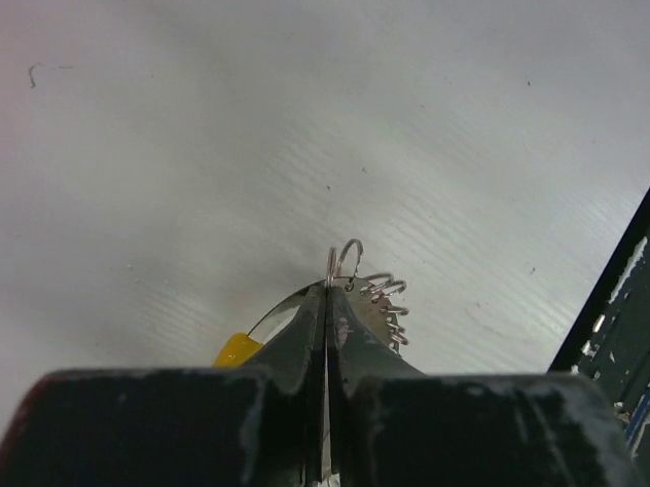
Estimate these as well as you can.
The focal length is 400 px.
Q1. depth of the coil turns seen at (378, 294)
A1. I'd estimate 0.209 m.

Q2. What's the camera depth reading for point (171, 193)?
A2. About 0.185 m.

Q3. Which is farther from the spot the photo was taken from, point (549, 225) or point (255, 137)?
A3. The farther one is point (549, 225).

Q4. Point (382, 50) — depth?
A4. 0.200 m, roughly.

